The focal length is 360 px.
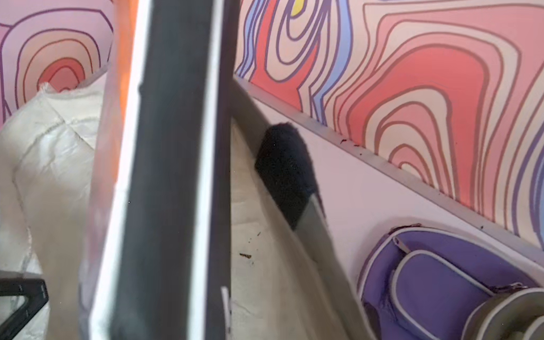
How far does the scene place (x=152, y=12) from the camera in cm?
6.7

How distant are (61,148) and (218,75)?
0.215 m

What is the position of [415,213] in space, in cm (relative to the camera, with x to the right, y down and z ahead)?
(16.3, 5.0, 50.8)

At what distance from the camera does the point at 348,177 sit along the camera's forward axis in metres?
0.519

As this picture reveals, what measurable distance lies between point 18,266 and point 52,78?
0.414 meters

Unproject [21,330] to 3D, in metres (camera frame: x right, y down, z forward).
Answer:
(-0.155, 0.095, 0.188)

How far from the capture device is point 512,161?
49.2 centimetres

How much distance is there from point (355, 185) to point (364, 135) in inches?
3.21

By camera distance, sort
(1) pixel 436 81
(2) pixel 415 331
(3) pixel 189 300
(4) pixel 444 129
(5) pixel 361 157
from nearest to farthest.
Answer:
(3) pixel 189 300 → (2) pixel 415 331 → (1) pixel 436 81 → (4) pixel 444 129 → (5) pixel 361 157

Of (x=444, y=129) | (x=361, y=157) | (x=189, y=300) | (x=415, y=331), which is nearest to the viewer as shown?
(x=189, y=300)

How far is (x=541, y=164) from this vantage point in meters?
0.480

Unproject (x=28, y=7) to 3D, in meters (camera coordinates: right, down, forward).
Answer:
(-0.324, -0.209, 0.410)

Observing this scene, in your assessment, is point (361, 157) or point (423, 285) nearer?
point (423, 285)

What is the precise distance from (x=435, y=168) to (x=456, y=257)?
0.122 m

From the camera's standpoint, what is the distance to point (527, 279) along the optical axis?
1.523 ft

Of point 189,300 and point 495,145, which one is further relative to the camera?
point 495,145

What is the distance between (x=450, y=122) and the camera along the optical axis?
1.624 ft

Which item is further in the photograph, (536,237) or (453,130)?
(536,237)

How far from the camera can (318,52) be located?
0.513 m

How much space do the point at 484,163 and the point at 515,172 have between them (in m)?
0.028

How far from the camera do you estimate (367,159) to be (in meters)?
0.560

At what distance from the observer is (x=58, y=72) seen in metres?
0.511

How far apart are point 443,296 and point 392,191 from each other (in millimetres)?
132
